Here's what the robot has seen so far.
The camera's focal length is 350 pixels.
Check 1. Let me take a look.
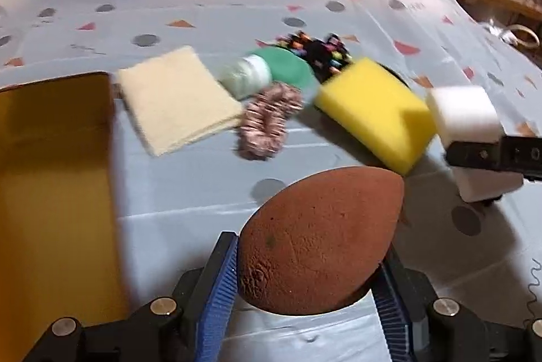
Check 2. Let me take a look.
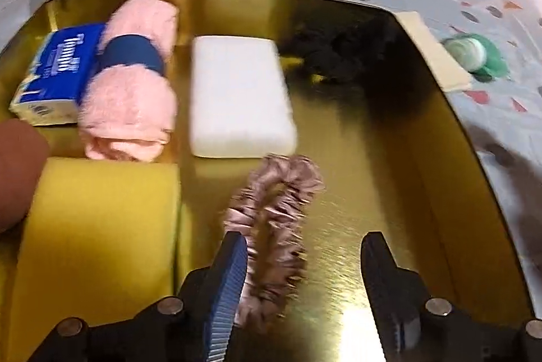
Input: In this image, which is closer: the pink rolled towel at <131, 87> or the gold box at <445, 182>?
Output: The pink rolled towel.
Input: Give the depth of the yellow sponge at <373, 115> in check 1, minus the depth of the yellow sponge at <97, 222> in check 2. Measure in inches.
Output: 6.3 inches.
